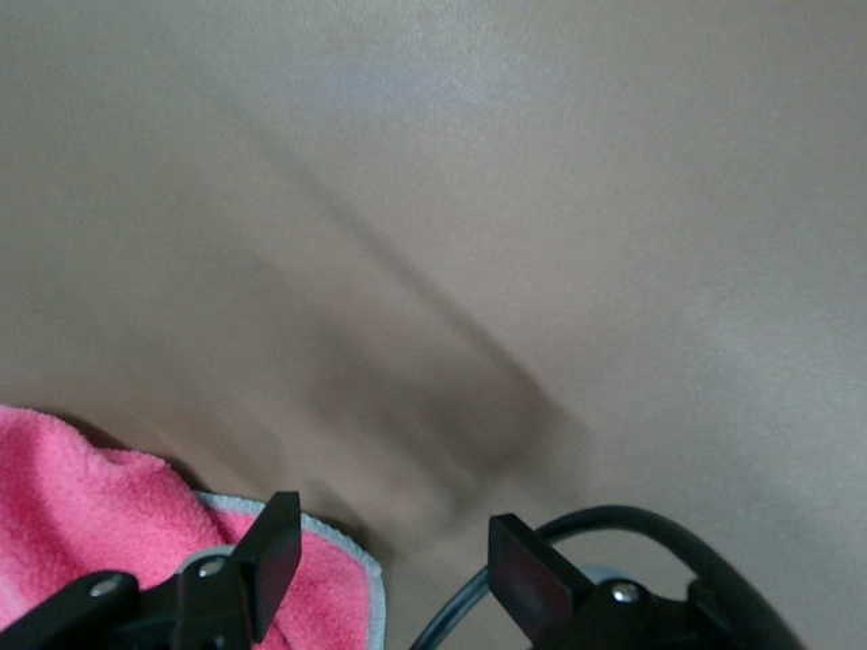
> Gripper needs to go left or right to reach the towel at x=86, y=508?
left
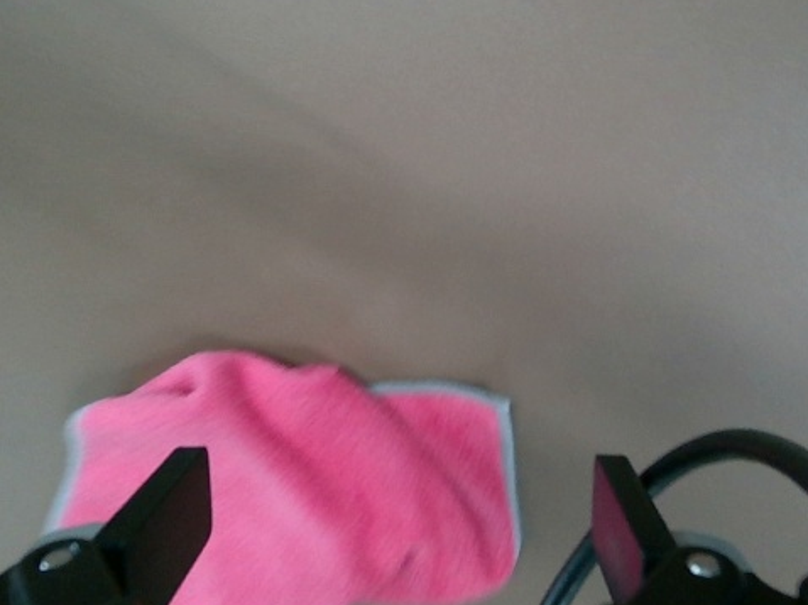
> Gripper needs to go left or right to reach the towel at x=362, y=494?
left
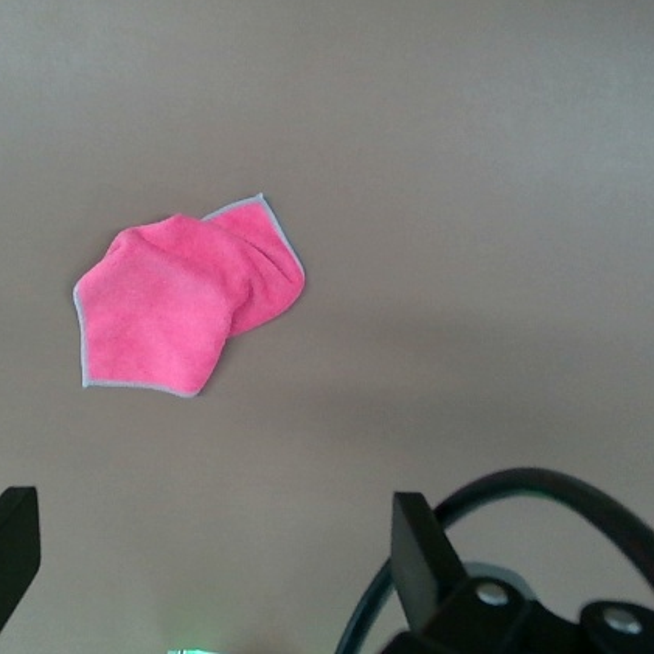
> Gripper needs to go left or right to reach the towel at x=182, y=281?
left
